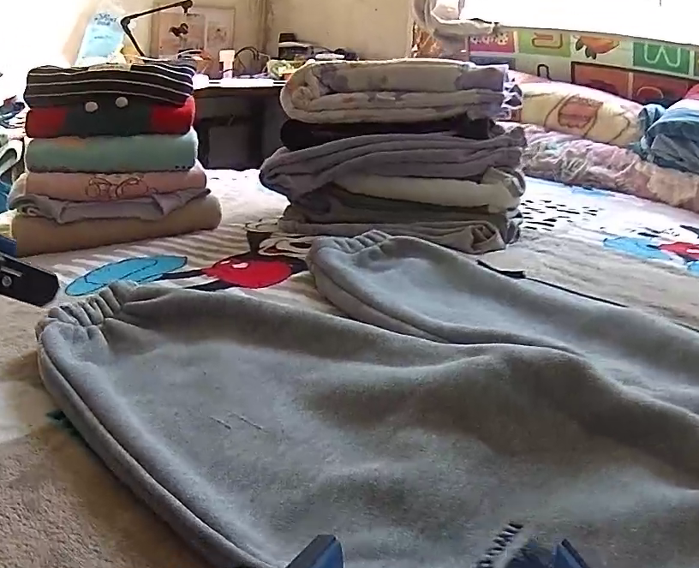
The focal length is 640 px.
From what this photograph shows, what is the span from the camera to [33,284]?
273 mm

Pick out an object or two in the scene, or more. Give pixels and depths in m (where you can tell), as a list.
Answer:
- cluttered desk (251, 71)
- sweatpants (457, 422): 0.254 m
- cuff (84, 324): 0.364 m

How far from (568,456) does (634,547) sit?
0.181ft

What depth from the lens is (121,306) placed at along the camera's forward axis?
0.39 metres

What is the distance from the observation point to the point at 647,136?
1246 millimetres

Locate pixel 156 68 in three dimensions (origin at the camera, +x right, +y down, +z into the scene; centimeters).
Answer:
(-21.2, -23.7, 64.4)

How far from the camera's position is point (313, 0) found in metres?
2.29

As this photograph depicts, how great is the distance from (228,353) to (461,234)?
1.108ft

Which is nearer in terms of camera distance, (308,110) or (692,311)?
(692,311)

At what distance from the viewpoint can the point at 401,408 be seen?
26.7 cm

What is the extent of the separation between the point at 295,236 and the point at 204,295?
29.6 cm

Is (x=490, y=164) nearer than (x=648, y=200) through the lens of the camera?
Yes

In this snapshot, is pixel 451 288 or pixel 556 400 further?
pixel 451 288

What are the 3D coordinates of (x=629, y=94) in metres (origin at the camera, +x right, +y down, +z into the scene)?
(0.757, -0.563, 1.626)

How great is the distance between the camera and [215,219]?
2.321 ft

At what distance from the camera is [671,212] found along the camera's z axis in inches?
40.81

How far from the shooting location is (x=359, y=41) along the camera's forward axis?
220.8 cm

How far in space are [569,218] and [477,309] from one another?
0.51 m
